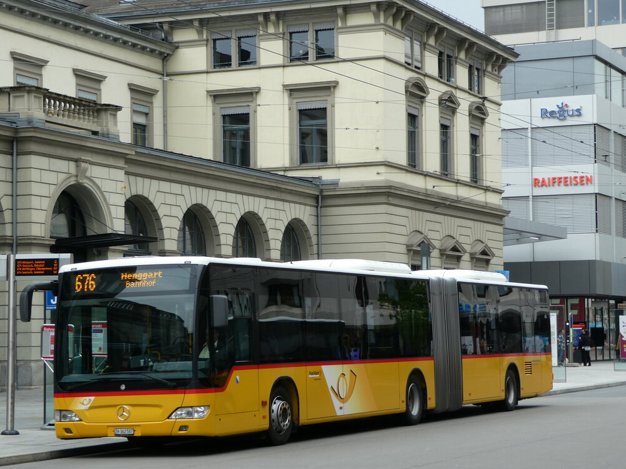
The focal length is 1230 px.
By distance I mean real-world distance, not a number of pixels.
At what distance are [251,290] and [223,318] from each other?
1.51m

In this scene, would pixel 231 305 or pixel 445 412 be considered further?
pixel 445 412

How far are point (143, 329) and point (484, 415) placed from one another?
10196 mm

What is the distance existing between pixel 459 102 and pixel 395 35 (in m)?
6.54

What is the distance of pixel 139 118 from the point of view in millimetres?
43230

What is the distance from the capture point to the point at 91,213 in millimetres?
30402

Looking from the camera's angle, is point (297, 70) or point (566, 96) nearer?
point (297, 70)

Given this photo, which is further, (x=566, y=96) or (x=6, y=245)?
(x=566, y=96)

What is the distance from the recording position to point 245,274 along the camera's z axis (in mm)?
17762

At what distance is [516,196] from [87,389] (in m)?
48.1

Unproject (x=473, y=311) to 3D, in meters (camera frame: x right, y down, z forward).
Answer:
(3.26, 1.56, 25.06)

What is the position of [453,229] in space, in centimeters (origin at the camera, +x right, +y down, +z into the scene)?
(543, -18, 4772)

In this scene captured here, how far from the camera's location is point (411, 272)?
77.2ft

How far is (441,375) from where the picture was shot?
2352 cm

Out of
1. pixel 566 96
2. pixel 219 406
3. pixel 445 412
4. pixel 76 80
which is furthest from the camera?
pixel 566 96

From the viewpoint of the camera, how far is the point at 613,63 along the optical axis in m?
63.7

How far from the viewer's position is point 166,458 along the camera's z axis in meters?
16.5

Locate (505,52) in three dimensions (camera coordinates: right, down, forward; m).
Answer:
(7.95, -7.54, 51.18)

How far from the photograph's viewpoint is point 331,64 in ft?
140

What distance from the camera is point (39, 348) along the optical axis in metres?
28.4

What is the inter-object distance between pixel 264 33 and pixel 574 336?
82.2ft

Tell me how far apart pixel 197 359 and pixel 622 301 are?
2024 inches

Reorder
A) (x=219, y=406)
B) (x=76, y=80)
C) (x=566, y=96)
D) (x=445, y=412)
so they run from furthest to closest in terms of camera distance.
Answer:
(x=566, y=96)
(x=76, y=80)
(x=445, y=412)
(x=219, y=406)
